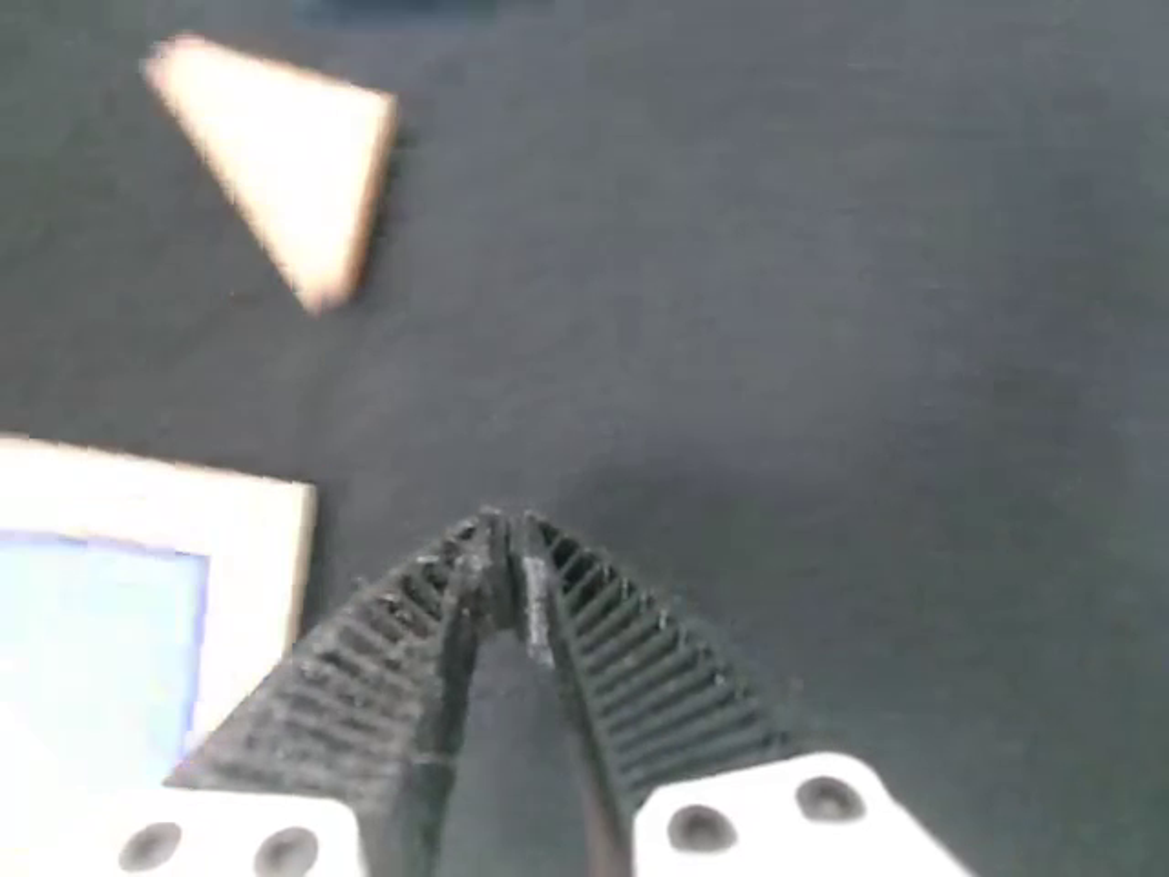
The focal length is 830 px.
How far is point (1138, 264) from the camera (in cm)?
15.6
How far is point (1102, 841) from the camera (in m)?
0.154
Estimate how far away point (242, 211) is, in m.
0.143
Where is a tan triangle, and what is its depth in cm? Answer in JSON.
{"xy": [294, 141], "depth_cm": 14.2}
